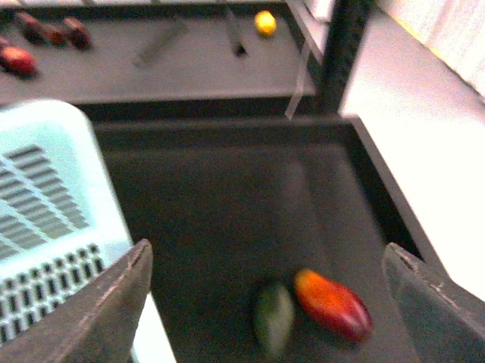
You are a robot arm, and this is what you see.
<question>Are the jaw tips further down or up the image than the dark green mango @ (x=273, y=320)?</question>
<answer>up</answer>
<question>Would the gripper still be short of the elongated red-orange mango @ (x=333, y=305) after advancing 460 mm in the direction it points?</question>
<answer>no</answer>
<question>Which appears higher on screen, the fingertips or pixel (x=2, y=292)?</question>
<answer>the fingertips</answer>
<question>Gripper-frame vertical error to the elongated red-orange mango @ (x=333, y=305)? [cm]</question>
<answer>down by 29.0 cm</answer>
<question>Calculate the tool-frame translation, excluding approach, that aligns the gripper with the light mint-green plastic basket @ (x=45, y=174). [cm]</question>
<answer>left by 19.5 cm / down by 6.3 cm</answer>
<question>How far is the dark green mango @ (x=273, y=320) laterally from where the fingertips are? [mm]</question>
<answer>right by 33 mm</answer>
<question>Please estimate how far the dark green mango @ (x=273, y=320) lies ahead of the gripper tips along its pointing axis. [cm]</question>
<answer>18.8 cm</answer>
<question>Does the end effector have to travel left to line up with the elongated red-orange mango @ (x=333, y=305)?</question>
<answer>no</answer>
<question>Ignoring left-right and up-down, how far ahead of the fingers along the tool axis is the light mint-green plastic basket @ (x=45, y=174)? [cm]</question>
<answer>17.3 cm</answer>
